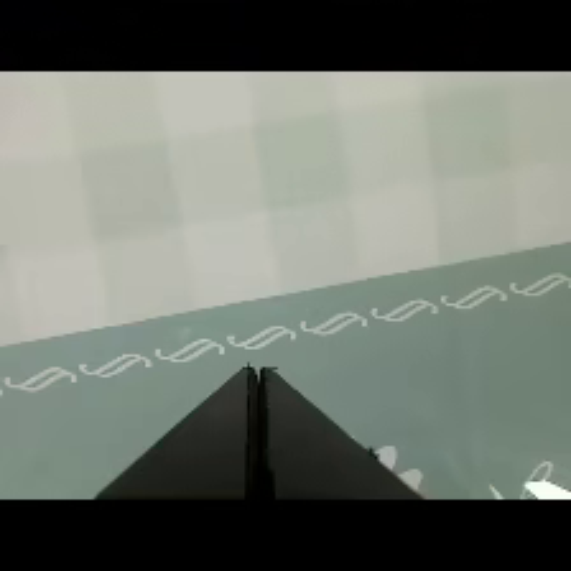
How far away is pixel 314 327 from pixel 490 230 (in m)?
0.099

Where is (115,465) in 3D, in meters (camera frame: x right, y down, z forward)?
(-0.074, 0.083, 0.301)

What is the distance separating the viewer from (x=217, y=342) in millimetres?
297

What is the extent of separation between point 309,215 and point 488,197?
88 millimetres

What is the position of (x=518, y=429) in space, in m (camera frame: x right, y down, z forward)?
(0.132, 0.070, 0.320)

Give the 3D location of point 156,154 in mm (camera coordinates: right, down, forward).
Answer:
(-50, -65, 280)

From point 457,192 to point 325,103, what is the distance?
77mm

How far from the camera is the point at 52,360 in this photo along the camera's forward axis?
0.952 ft

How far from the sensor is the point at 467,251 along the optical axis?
0.990 feet

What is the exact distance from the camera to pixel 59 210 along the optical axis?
0.917 feet

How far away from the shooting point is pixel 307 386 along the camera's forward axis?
0.305m

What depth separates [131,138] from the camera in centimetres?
27.7

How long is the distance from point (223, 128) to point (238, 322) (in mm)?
91

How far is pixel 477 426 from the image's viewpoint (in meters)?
0.317

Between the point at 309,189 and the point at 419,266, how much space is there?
6.6cm

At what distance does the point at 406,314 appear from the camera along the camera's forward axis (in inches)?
11.97

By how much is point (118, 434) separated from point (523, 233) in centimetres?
22.3

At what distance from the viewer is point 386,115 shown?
11.29 inches
